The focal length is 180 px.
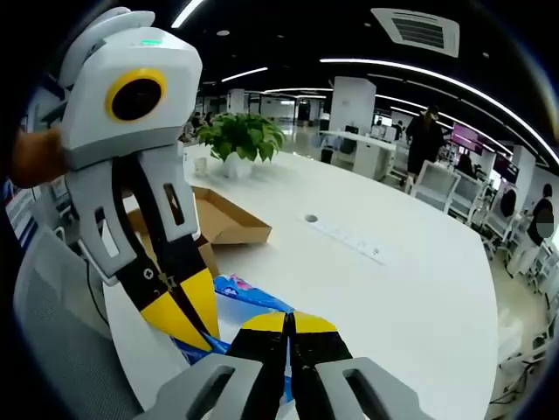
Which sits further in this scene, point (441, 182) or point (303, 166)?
point (441, 182)

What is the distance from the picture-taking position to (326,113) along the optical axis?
5063 mm

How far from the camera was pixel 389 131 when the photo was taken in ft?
13.868

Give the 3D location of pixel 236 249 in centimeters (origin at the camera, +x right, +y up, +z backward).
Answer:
(-12.1, -5.8, -42.0)

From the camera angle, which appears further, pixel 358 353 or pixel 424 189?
pixel 424 189

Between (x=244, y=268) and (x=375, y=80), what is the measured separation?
6.209m

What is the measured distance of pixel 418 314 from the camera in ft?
0.914

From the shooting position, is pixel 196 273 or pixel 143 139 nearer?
pixel 143 139

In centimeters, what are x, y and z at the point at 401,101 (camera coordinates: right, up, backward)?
(373.5, 405.3, -423.0)

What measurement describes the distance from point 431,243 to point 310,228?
418 mm

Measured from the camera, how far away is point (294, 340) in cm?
7.0

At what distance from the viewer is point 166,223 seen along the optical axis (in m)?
0.085

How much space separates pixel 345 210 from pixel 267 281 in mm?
387

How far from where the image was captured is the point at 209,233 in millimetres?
336

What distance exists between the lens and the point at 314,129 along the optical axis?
5.213 meters

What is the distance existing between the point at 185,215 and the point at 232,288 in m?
0.073

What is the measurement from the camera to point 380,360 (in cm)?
21.3

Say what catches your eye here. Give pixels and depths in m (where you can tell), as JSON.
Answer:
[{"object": "potted plant", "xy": [238, 140], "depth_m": 0.660}, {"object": "open shoe box", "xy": [224, 219]}, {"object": "packet", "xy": [248, 297], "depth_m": 0.131}]
